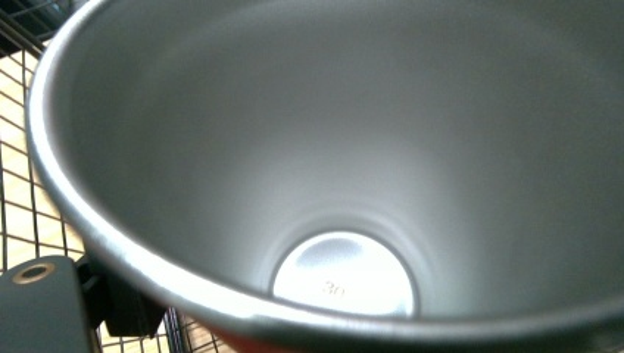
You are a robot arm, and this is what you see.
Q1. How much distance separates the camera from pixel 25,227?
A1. 8.4 inches

